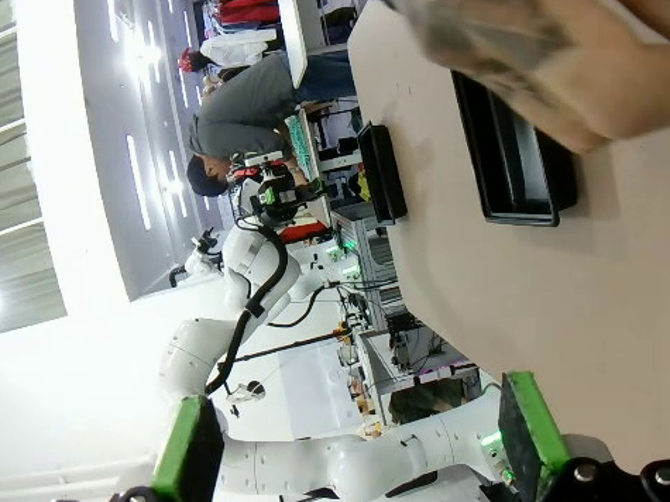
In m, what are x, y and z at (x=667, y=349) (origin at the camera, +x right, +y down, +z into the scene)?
(0.219, 0.065, 0.284)

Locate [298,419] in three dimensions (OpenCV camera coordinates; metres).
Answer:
(-0.207, 0.899, 2.636)

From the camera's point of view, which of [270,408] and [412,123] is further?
[270,408]

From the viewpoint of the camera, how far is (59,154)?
395.5 cm

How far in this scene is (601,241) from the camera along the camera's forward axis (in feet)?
1.114

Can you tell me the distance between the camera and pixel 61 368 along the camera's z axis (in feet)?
12.932

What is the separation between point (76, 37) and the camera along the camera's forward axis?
3.882 metres

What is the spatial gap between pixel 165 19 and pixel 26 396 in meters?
5.392

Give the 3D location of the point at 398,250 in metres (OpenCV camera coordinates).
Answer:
(0.127, -0.002, 1.024)

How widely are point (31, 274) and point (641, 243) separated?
4851 mm

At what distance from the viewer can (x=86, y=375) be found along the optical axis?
13.068 ft

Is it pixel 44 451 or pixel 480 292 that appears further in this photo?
pixel 44 451

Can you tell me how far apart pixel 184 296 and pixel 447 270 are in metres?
3.780

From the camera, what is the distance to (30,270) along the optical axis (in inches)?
161.86

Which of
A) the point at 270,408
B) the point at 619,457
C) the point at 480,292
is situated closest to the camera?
the point at 619,457

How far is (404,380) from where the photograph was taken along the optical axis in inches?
114.48

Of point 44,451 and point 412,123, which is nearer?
point 412,123

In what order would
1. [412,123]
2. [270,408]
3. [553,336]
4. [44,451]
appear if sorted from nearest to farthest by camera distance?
[553,336], [412,123], [270,408], [44,451]

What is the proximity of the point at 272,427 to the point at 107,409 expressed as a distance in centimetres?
205.7

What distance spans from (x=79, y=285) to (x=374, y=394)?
2.866 m

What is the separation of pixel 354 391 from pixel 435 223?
6.804 feet

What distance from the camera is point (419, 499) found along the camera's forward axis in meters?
3.398

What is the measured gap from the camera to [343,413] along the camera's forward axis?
2.607 meters
